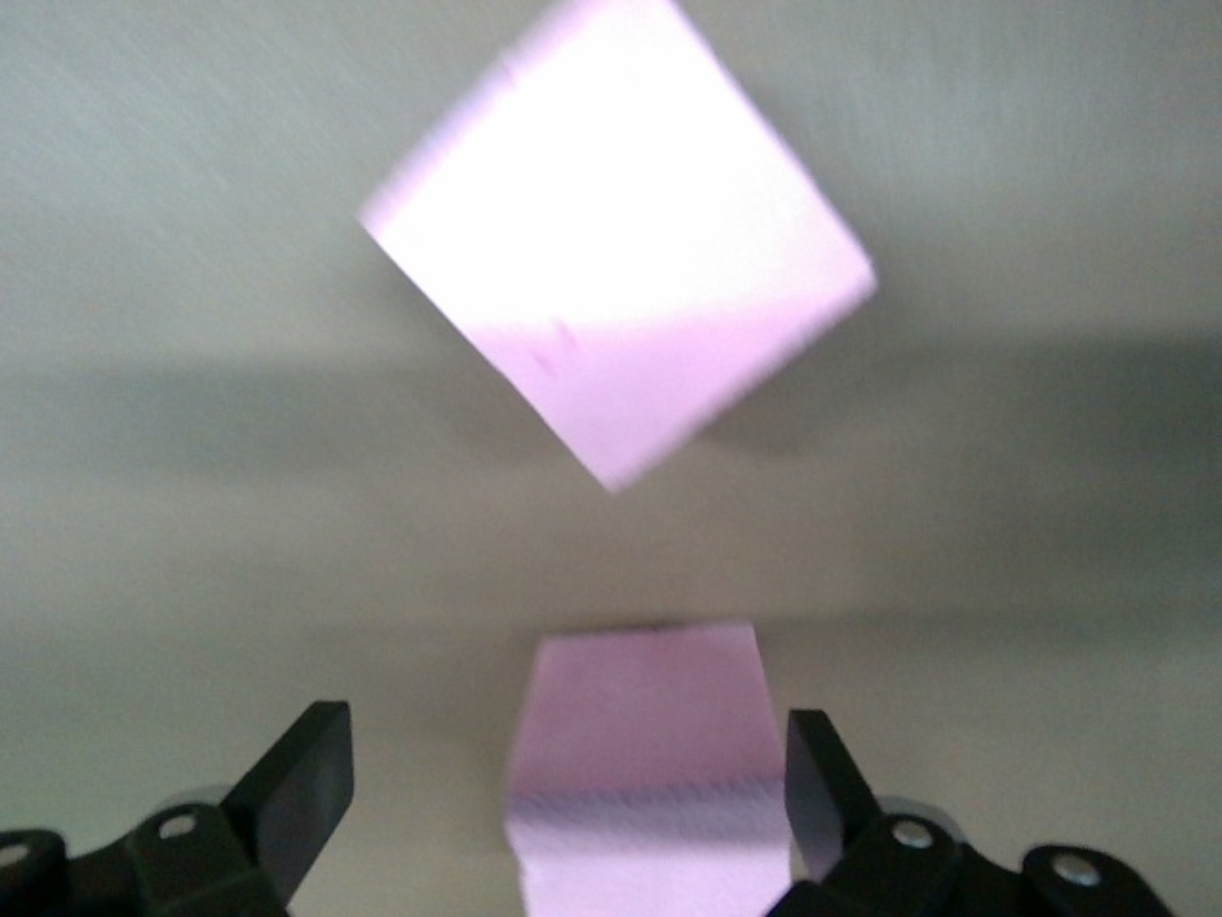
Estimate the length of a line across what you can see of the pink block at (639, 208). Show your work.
Real span ~ 5.8 cm
Opposite edges: (472, 340), (759, 115)
Apparent span = sqrt((759 - 472)**2 + (340 - 115)**2) = 365 px
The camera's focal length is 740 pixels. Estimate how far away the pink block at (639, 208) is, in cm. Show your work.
Depth = focal length * real span / apparent span = 740 * 5.8 / 365 = 11.8 cm
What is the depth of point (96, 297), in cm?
18.7
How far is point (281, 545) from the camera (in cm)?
20.5
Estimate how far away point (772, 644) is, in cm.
20.6
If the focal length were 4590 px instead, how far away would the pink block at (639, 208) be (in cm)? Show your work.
Depth = focal length * real span / apparent span = 4590 * 5.8 / 365 = 72.9 cm
